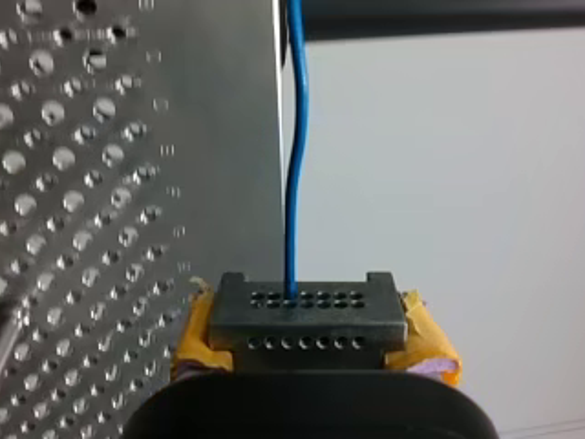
Need to know if pixel (222,394) is further from the camera than pixel (565,121).
Answer: nope
Quick one: depth of pixel (63,90) (centimetres)?
Answer: 22.3
Say the depth of pixel (350,225). [centimetres]
Answer: 95.6
distance from pixel (63,90) to pixel (461,202) (centimetres)?
Answer: 92.1
Pick the farther one: pixel (68,247) or pixel (461,202).
Answer: pixel (461,202)
Say how far pixel (565,121) is from pixel (222,394). [centimetres]
Answer: 107.0
